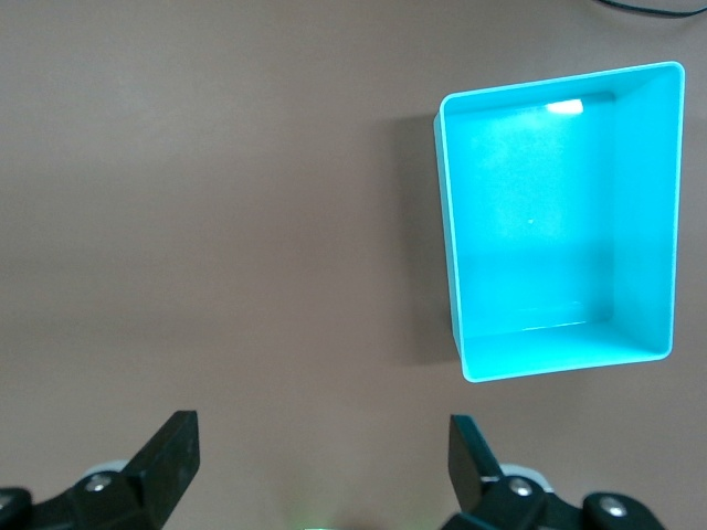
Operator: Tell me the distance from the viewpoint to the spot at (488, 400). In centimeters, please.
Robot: It's 61.6 cm away.
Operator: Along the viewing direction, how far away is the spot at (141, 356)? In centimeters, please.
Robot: Maybe 60.1 cm.
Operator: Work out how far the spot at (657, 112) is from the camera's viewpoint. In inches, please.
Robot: Maybe 17.9 in.
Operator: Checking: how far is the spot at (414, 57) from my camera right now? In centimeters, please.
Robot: 50.8 cm, roughly.
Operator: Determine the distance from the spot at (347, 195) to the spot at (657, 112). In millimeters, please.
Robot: ~356 mm
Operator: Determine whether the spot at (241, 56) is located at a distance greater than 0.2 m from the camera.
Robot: Yep
